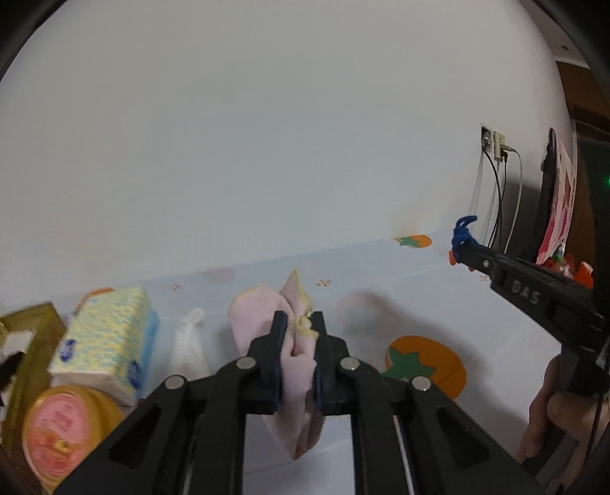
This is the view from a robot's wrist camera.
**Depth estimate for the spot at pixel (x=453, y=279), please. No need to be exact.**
31 centimetres.

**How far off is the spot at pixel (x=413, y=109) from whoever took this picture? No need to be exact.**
34 centimetres.

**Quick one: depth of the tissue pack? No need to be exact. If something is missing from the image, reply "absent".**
14 centimetres.

